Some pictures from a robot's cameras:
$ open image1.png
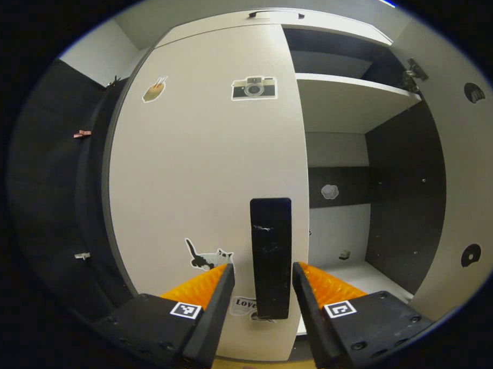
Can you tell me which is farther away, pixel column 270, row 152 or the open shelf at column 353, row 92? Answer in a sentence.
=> It would be the open shelf at column 353, row 92.
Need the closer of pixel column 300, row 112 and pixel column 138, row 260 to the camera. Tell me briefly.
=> Pixel column 300, row 112.
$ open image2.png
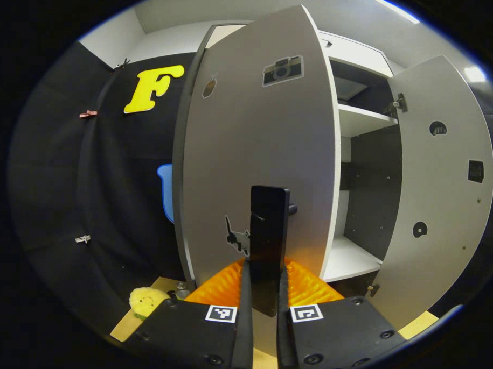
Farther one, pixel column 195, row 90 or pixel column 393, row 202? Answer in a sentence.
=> Pixel column 195, row 90 lies farther out.
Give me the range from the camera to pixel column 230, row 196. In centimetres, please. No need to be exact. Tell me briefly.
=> Roughly 16 cm from the viewpoint.
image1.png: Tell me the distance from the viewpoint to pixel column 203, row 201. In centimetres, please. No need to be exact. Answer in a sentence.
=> The camera is 17 cm from pixel column 203, row 201.
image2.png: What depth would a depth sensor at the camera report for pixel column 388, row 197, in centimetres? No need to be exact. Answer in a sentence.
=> It's 15 cm away.
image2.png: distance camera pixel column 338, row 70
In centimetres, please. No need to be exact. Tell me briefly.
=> 14 cm.
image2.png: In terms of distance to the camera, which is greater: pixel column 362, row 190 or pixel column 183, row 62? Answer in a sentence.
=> Pixel column 183, row 62 is more distant.
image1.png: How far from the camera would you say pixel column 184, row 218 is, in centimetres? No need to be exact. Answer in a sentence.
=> I'd say 17 cm.
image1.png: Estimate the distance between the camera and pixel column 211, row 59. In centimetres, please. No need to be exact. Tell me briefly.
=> Maybe 18 cm.
